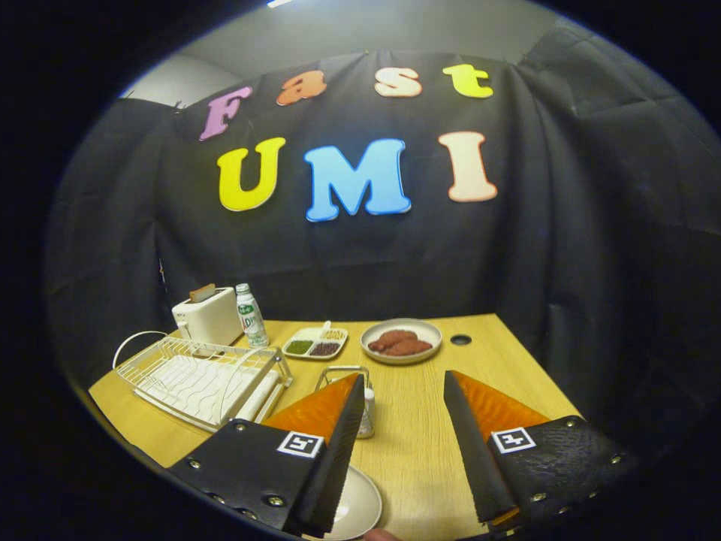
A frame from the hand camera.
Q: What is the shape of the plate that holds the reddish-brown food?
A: The plate is round.
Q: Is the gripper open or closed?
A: The gripper is open.
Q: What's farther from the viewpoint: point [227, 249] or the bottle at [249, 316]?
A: In terms of distance to the camera, between point [227, 249] and the bottle at [249, 316] the larger belongs to point [227, 249].
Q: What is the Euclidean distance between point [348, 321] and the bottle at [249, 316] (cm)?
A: distance from point [348, 321] to the bottle at [249, 316] is roughly 35.7 cm
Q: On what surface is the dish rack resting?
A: A light wooden table.
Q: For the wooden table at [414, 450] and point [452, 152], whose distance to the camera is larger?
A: Looking at the wooden table at [414, 450] and point [452, 152], the one further back is point [452, 152].
